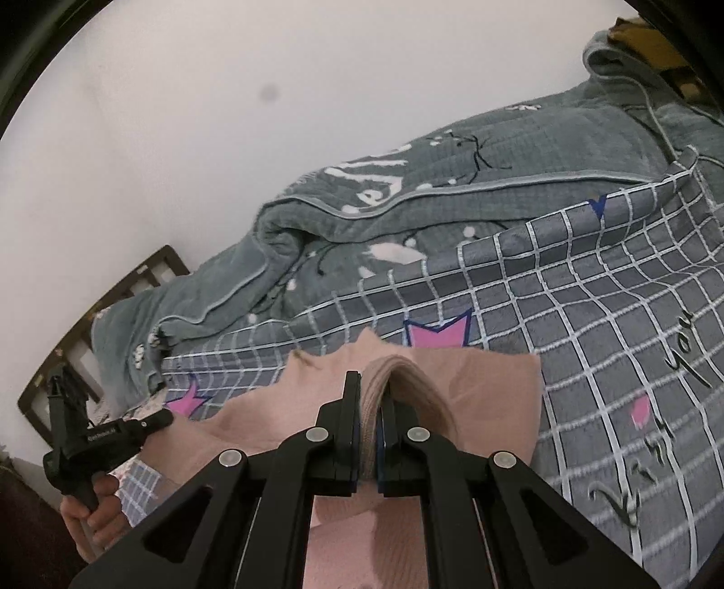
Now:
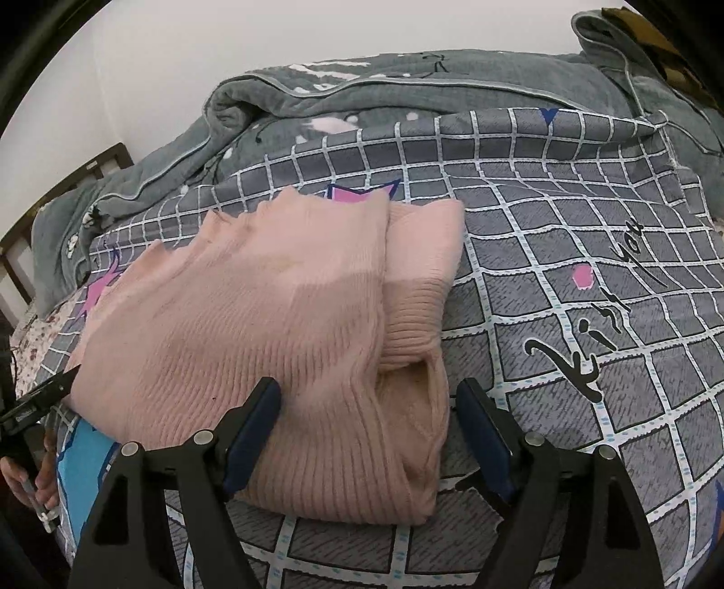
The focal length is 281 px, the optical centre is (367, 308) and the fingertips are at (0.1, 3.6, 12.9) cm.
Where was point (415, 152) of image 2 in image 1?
[480, 275]
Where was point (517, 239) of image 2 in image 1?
[587, 380]
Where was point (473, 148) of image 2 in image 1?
[534, 260]
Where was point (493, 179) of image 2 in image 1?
[557, 291]
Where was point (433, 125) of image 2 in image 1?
[495, 248]
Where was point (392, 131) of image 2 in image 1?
[456, 260]
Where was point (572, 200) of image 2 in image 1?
[631, 310]
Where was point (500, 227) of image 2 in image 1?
[571, 366]
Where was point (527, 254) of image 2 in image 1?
[595, 396]
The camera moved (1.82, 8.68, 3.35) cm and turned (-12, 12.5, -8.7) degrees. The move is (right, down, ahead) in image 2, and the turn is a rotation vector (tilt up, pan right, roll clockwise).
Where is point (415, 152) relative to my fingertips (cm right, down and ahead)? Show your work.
Match in image 1: (480, 275)
Lens distortion: too large to triangulate
Estimated depth ≈ 26.9 cm
Right of the camera ≈ 5.2 cm
Down from the camera ≈ -17.1 cm
Offset = (right, down, depth) - fingertips = (5.2, -17.1, 26.9) - (0.1, 3.6, 12.9) = (5.1, -20.7, 14.0) cm
Is that point where the fingertips would close? no
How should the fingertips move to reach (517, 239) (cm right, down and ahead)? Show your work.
Match in image 1: (587, 380)
Lens distortion: too large to triangulate
Estimated depth ≈ 17.2 cm
Right of the camera ≈ 10.5 cm
Down from the camera ≈ -4.8 cm
Offset = (right, down, depth) - fingertips = (10.5, -4.8, 17.2) - (0.1, 3.6, 12.9) = (10.4, -8.4, 4.3) cm
Is that point where the fingertips would close? no
